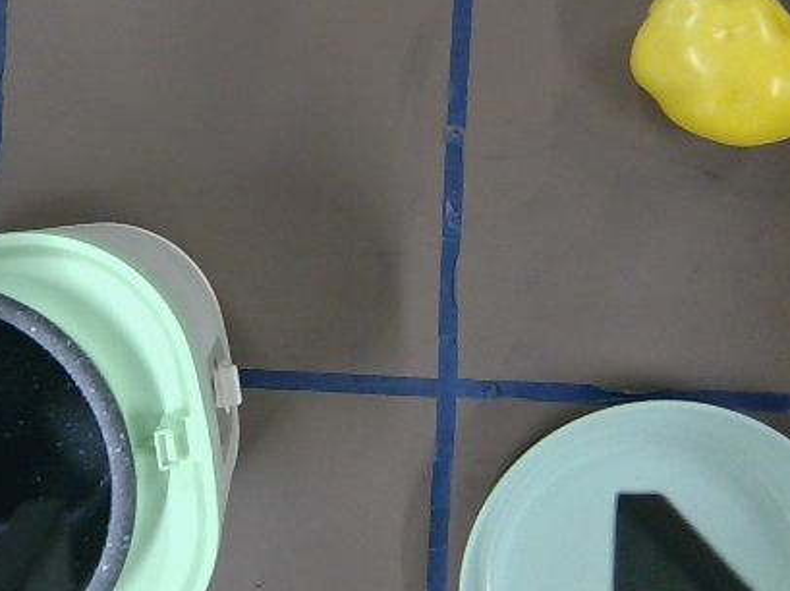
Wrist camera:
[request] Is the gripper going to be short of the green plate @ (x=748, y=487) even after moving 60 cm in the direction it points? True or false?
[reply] false
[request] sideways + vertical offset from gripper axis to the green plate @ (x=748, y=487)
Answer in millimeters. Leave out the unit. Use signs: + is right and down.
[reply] +229, +122
